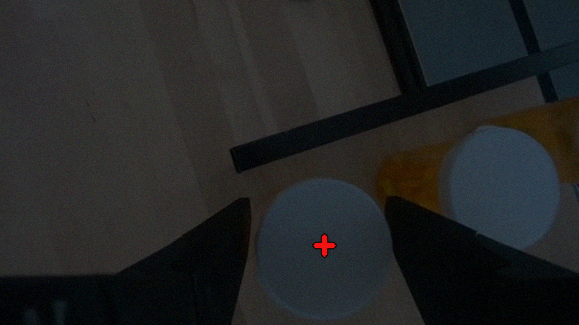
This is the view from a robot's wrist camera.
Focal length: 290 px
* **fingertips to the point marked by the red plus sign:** 0 cm right, 0 cm down, 2 cm back
